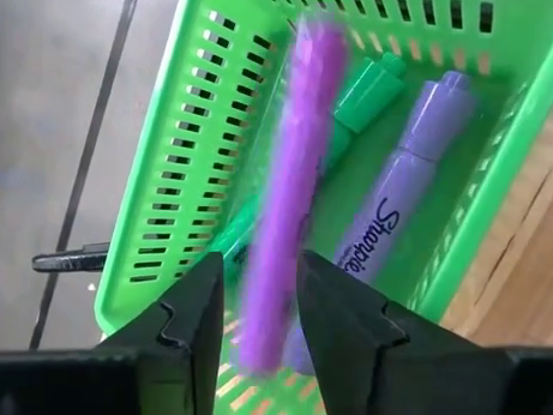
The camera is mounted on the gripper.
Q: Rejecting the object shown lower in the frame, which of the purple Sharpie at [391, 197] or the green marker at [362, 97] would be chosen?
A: The green marker
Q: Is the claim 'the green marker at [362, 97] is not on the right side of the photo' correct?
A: No
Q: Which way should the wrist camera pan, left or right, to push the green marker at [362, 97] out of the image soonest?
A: Left
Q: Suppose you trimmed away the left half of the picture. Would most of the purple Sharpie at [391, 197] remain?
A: Yes
